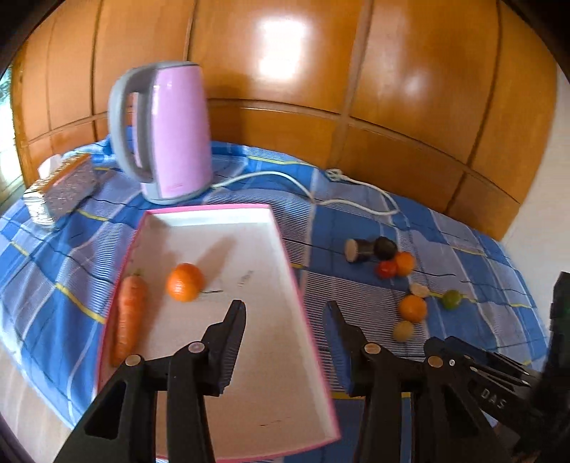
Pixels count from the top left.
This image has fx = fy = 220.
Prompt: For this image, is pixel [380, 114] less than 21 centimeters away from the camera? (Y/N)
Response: N

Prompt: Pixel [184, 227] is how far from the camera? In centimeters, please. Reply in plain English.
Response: In camera coordinates, pixel [184, 227] has a depth of 29.1 centimeters.

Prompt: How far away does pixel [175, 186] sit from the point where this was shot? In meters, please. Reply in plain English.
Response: From the viewpoint of this photo, pixel [175, 186] is 0.315 meters away.

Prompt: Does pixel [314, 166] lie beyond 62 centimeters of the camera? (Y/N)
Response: N

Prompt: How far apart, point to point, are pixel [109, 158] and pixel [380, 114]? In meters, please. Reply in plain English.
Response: Going straight from pixel [109, 158] to pixel [380, 114] covers 0.744 meters.

